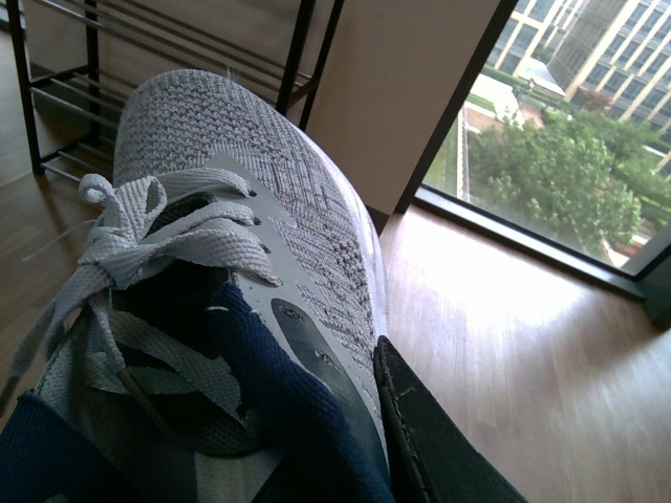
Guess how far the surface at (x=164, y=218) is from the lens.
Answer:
Estimated at 100 mm.
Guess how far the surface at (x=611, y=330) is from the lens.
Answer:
Estimated at 1253 mm.
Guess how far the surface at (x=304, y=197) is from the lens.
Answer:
Estimated at 126 mm.
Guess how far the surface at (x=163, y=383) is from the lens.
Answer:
Estimated at 90 mm.
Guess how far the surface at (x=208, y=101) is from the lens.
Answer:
Estimated at 149 mm.
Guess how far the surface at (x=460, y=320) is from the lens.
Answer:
Estimated at 1036 mm.
